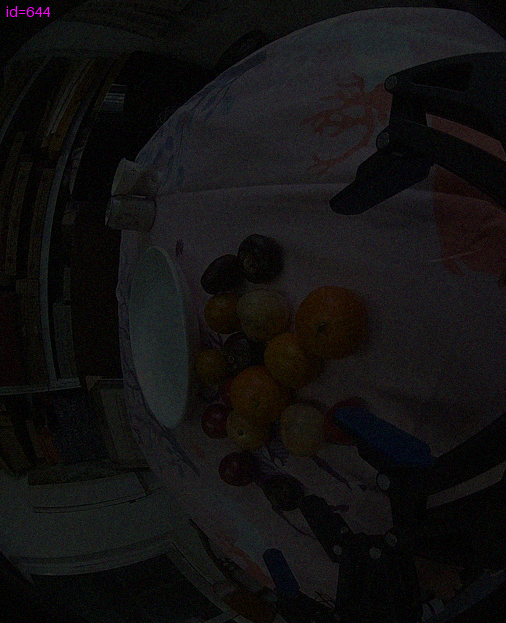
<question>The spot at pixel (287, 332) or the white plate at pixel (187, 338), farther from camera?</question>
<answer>The white plate at pixel (187, 338).</answer>
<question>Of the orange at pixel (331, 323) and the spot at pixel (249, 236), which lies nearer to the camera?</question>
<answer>The orange at pixel (331, 323).</answer>
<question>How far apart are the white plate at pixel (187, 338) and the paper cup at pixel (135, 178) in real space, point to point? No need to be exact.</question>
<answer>0.32 meters.</answer>
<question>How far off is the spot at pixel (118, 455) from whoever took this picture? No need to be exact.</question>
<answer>1.06 meters.</answer>
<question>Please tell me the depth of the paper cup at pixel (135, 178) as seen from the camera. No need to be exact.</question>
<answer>0.33 meters.</answer>
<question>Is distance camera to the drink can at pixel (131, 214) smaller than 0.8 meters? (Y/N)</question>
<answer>Y.</answer>
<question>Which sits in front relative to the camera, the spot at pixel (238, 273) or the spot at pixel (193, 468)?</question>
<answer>The spot at pixel (238, 273).</answer>
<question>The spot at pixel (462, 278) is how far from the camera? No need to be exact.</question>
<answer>0.10 meters.</answer>
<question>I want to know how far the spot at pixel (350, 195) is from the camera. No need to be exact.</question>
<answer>0.09 meters.</answer>
